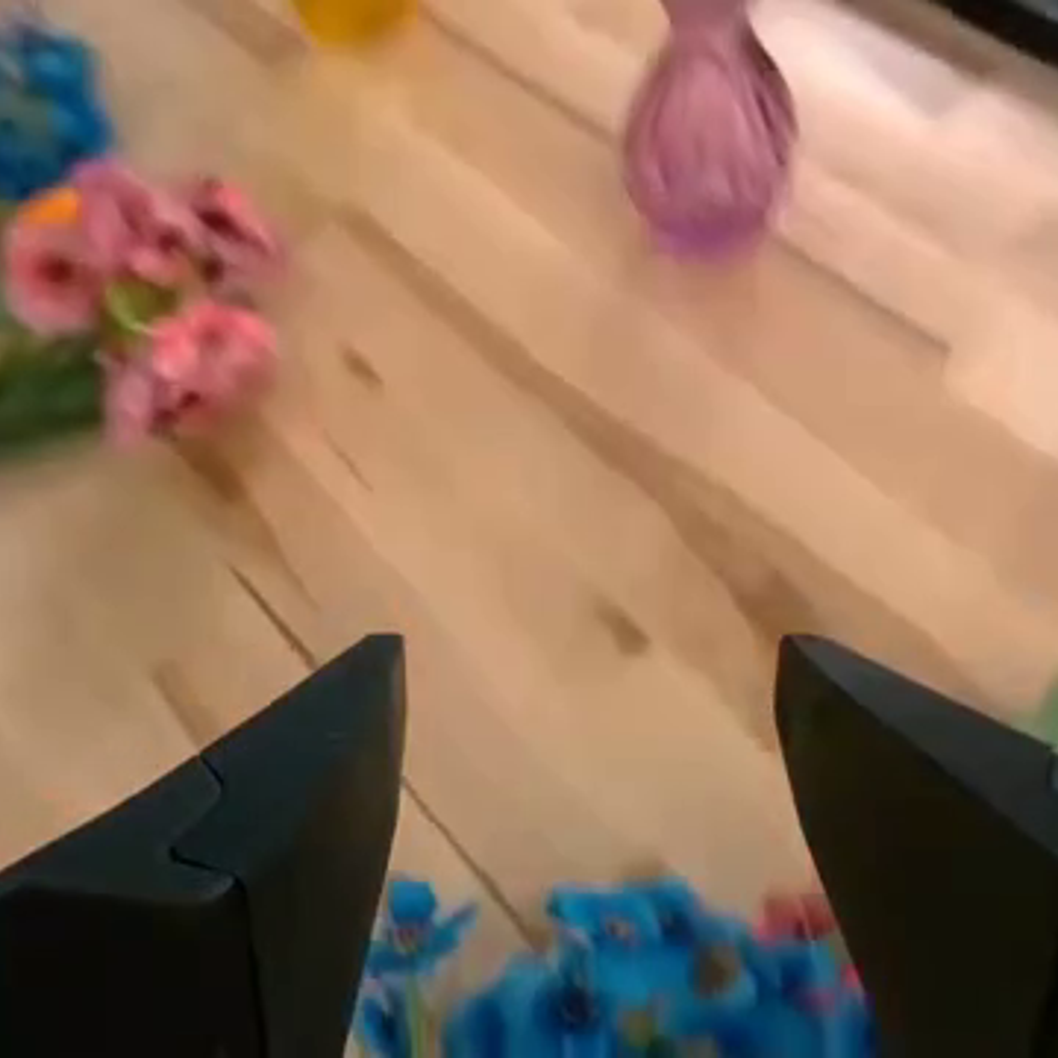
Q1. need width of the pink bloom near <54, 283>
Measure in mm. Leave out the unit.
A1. 30

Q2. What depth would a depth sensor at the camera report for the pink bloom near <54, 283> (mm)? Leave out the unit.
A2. 314

